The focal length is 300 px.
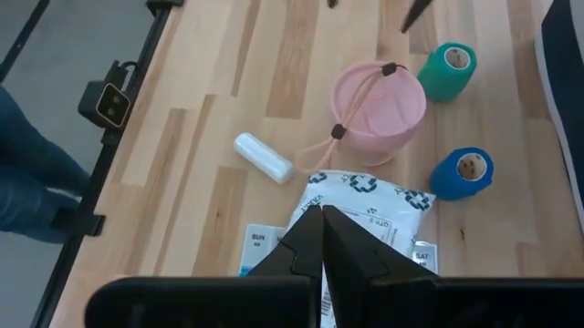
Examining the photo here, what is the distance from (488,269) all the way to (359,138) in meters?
0.190

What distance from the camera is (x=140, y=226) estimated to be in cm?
34.5

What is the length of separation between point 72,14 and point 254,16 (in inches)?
74.51

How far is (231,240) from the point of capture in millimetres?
331

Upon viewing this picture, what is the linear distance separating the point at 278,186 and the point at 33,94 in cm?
184.0

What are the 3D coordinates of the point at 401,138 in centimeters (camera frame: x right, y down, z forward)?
(9.8, -2.6, 27.1)

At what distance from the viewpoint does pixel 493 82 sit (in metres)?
0.373

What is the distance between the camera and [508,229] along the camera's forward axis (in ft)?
1.019

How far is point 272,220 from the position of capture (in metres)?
0.335

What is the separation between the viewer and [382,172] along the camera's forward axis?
1.128 ft

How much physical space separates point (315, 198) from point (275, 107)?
16.2 centimetres

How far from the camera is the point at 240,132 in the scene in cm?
37.8

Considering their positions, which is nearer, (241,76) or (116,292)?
(116,292)

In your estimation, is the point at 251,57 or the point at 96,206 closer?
the point at 96,206

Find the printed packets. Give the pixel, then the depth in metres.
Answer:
(360, 211), 0.254 metres

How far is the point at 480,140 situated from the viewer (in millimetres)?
347

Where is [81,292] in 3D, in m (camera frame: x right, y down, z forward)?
(-0.234, 0.140, 0.324)

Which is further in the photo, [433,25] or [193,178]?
[433,25]
